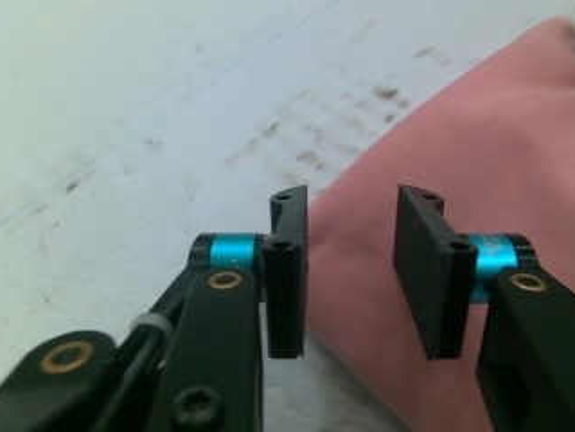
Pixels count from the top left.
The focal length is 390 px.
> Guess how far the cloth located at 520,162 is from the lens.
That's 10.7cm.
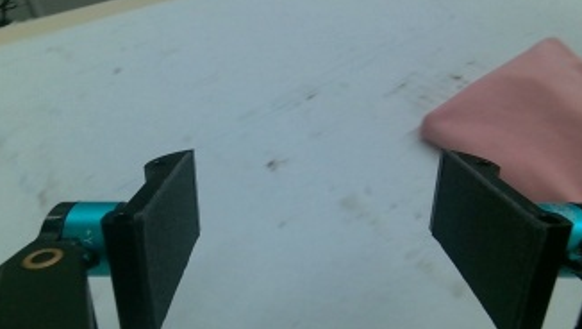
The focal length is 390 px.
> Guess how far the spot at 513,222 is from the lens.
That's 8.0cm.
